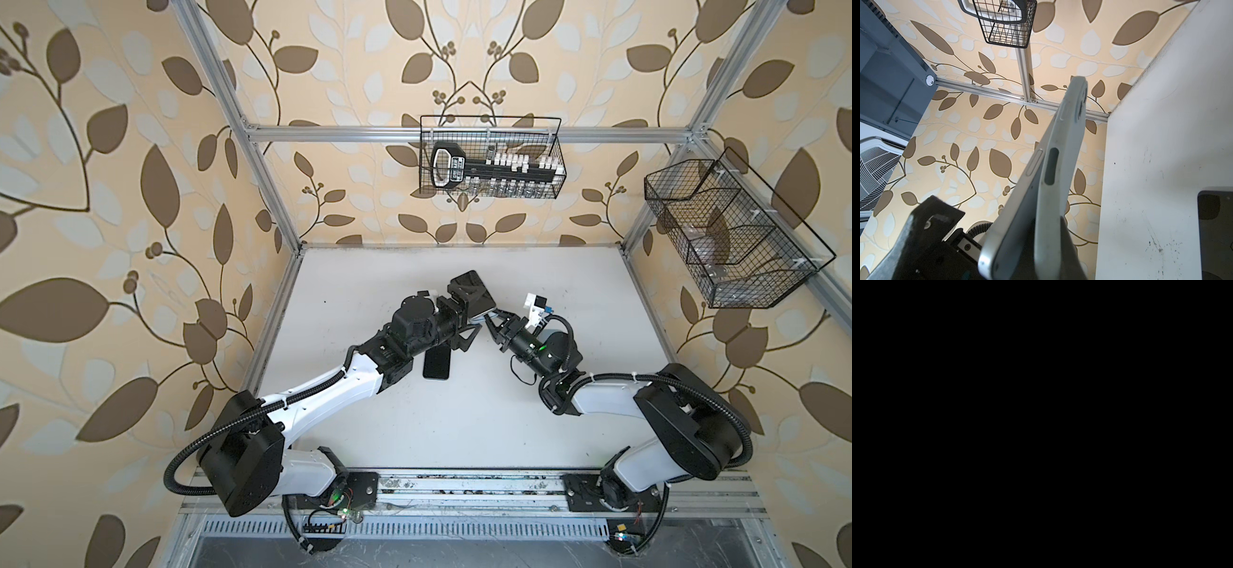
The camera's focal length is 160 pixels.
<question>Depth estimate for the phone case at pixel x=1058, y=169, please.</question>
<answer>Roughly 3.2 in.</answer>
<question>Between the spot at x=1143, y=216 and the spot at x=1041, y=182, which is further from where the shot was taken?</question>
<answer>The spot at x=1143, y=216.</answer>
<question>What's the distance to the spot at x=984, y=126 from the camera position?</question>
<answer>Roughly 31.1 in.</answer>
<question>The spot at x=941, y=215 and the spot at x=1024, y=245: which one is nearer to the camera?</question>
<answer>The spot at x=1024, y=245.</answer>
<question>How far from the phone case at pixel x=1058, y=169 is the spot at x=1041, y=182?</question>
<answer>Roughly 0.4 in.</answer>
